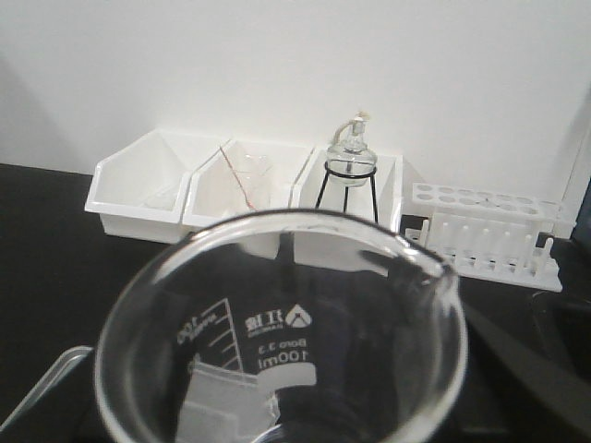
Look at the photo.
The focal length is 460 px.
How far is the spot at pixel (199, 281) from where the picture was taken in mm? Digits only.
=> 105
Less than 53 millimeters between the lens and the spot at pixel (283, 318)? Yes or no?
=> no
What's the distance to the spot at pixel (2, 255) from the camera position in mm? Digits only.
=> 678
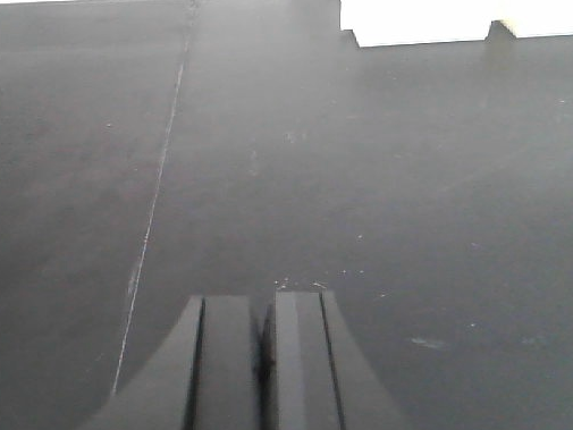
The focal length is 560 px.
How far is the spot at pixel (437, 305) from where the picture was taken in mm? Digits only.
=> 298
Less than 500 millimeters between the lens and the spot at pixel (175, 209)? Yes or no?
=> yes
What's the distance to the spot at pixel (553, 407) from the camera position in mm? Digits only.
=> 252
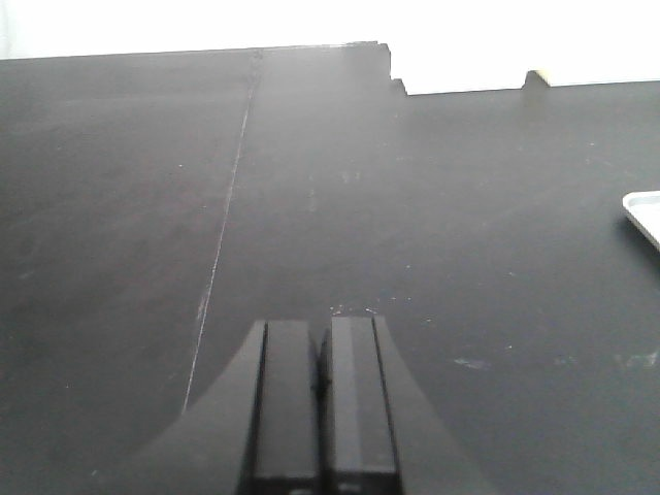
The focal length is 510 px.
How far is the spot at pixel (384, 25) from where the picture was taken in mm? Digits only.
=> 737
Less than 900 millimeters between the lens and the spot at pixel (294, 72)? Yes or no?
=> yes
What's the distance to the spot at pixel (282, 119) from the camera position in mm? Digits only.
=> 537
